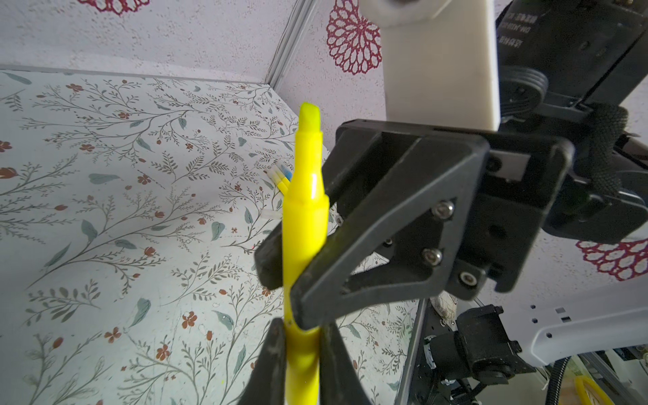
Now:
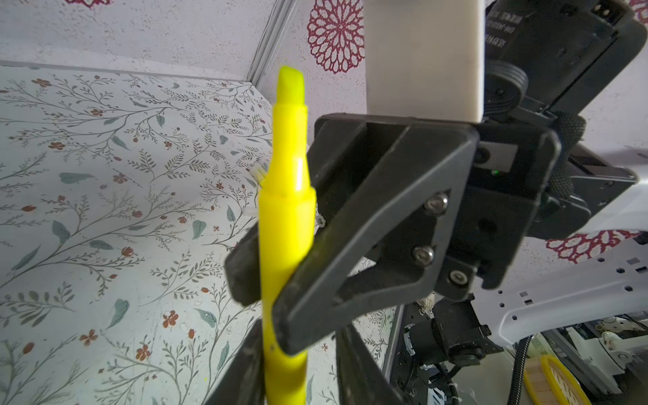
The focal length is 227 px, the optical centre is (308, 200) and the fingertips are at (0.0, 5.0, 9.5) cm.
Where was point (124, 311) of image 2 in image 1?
[146, 310]
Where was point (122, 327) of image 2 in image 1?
[143, 326]
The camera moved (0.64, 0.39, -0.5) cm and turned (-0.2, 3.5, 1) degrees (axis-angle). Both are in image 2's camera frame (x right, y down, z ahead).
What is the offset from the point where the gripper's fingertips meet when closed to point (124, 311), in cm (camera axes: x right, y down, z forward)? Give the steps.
Match in image 1: (146, 310)
Lens distortion: small
Without the rotation = (146, 310) rotated by (0.2, -3.5, -1) degrees = (126, 317)
Shift in y = 317 - 311 = 6 px, too small to triangulate
Depth ≈ 23.9 cm
Right of the camera ≈ -19.3 cm
Down from the camera ≈ 11.0 cm
From the fingertips = (right, down, depth) - fingertips = (-19.3, 11.0, 23.9) - (0.0, 5.0, 9.5) = (-19.3, 6.0, 14.4) cm
Between the fingers? no
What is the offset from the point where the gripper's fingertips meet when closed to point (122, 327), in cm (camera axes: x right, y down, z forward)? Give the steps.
Match in image 1: (143, 326)
Lens distortion: small
Without the rotation = (143, 326) rotated by (0.2, -3.5, -1) degrees = (124, 334)
Shift in y = 334 - 327 = 7 px, too small to triangulate
Depth ≈ 23.1 cm
Right of the camera ≈ -18.9 cm
Down from the camera ≈ 12.1 cm
From the fingertips = (right, down, depth) - fingertips = (-18.9, 12.1, 23.1) - (0.0, 5.0, 9.5) = (-18.9, 7.1, 13.6) cm
Between the fingers? no
